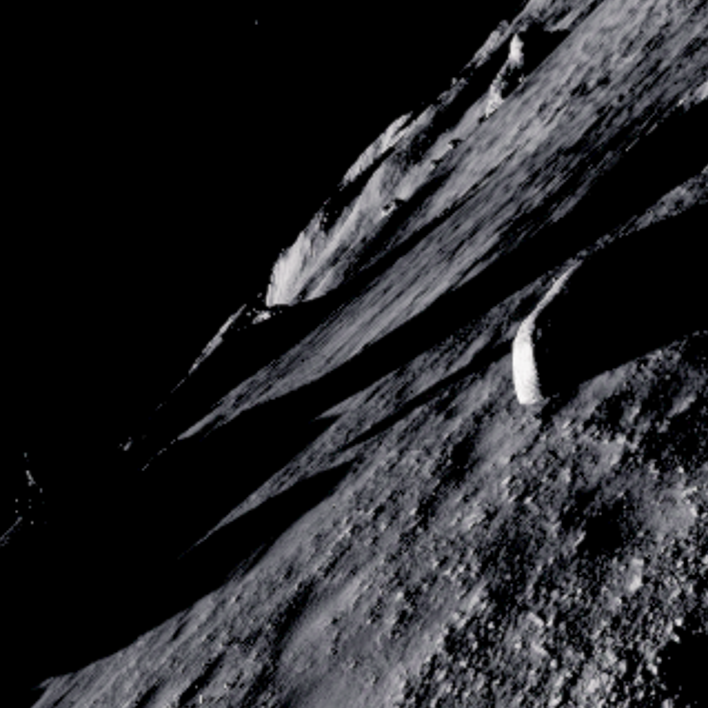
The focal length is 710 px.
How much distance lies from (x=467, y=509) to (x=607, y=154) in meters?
14.9

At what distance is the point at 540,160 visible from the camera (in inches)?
1217

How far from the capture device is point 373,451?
8.93 m

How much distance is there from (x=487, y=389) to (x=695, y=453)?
12.7 ft

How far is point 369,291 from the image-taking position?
36243 mm

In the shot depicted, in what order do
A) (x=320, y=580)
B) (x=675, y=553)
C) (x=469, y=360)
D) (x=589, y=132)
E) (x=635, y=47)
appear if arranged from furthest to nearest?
(x=635, y=47), (x=589, y=132), (x=469, y=360), (x=320, y=580), (x=675, y=553)

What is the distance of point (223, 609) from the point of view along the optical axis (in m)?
7.57

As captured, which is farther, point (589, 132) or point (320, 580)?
point (589, 132)

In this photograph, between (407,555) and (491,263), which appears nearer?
(407,555)

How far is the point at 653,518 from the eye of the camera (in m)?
3.79

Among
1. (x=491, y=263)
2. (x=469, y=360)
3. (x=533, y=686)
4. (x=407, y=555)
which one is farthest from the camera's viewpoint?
(x=491, y=263)

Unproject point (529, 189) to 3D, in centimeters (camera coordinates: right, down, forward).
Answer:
(543, -492, 2406)

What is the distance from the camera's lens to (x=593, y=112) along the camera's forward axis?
106ft

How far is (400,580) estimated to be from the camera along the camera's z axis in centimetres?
515

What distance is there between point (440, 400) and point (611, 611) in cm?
559

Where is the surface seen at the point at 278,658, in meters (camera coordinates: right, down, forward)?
(-0.62, 2.49, 5.43)

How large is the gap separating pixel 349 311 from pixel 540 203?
15753 mm

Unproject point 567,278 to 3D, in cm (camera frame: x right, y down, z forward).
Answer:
(196, -63, 699)

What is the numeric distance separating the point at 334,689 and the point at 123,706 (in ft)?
12.8

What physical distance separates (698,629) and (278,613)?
167 inches

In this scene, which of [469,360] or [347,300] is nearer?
[469,360]

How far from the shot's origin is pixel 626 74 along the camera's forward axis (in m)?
34.8

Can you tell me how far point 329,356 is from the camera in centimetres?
2328
